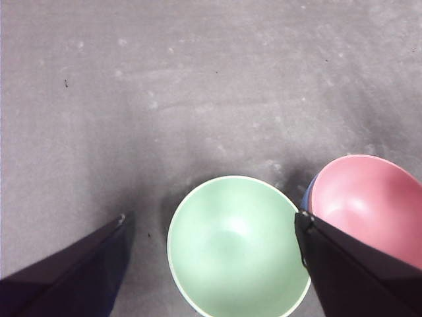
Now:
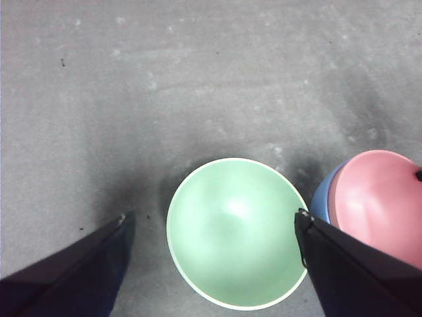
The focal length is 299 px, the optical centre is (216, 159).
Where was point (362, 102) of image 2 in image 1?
[360, 118]
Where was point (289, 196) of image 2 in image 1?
[288, 212]
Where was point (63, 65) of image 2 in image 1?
[66, 86]
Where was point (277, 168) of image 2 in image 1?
[276, 185]
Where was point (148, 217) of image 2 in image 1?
[149, 235]
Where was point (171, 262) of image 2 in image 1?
[172, 281]
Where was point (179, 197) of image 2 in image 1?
[180, 214]
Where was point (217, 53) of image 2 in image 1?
[217, 73]
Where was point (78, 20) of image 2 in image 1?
[81, 43]
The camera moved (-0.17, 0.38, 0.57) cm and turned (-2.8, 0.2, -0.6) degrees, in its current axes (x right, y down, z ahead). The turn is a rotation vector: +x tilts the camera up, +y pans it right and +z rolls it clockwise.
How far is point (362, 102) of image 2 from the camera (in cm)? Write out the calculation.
Same point in image 1: (360, 118)
Lens distortion: small
Corrected for the turn = (360, 118) rotated by (2.8, -0.2, 0.6) degrees = (360, 105)
Shift in y = 105 - 102 = 3 px, too small to triangulate
Depth: about 51.5 cm
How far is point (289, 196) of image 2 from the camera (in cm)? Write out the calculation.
Same point in image 1: (288, 212)
Lens distortion: small
Corrected for the turn = (288, 212) rotated by (2.8, -0.2, 0.6) degrees = (286, 198)
Shift in x = 286 - 289 = -3 px, too small to triangulate
Depth: about 33.3 cm
